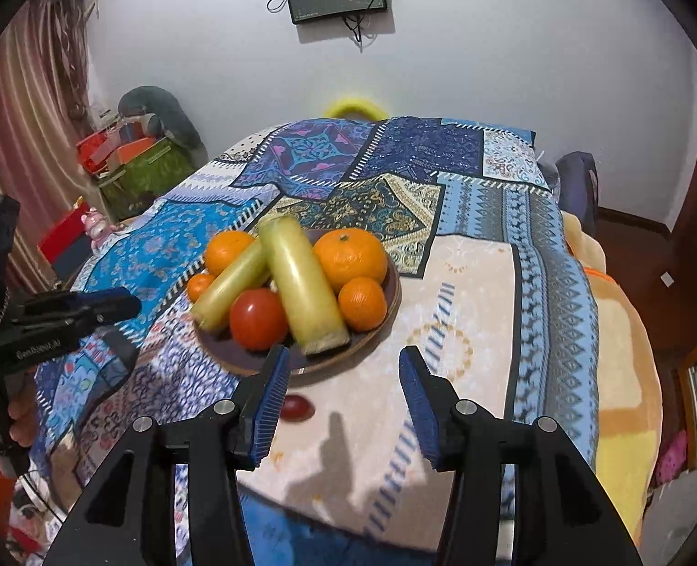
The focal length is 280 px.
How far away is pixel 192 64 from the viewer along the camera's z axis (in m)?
0.976

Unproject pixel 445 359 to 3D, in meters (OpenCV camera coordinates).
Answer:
(0.073, 0.057, 0.200)

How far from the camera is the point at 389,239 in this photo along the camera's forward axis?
317mm

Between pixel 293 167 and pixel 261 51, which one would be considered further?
pixel 261 51

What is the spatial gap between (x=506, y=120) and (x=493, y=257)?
114.4 cm

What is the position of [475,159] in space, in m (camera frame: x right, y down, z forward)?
(0.201, -0.194, 0.384)

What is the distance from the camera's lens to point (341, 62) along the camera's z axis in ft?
3.115

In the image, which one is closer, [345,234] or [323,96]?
[345,234]

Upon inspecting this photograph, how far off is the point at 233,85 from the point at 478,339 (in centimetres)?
149.9

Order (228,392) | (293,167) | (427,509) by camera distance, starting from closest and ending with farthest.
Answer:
(427,509)
(228,392)
(293,167)

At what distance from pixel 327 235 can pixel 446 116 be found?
1151 mm

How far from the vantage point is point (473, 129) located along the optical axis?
0.422 m

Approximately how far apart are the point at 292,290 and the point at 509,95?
1.291 metres

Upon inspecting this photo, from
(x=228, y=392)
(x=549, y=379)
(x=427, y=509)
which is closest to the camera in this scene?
(x=427, y=509)

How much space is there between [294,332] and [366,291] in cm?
5.6

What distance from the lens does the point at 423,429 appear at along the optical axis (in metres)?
0.079

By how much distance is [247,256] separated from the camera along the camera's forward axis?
22.9 centimetres

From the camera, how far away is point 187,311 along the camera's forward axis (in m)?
0.262

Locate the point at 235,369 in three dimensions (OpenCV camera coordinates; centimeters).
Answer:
(-8.1, 6.2, 18.6)

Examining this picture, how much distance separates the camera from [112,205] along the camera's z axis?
46.01 inches

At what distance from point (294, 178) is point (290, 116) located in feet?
3.248

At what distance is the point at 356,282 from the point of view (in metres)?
0.202

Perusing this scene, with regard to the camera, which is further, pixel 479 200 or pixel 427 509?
pixel 479 200
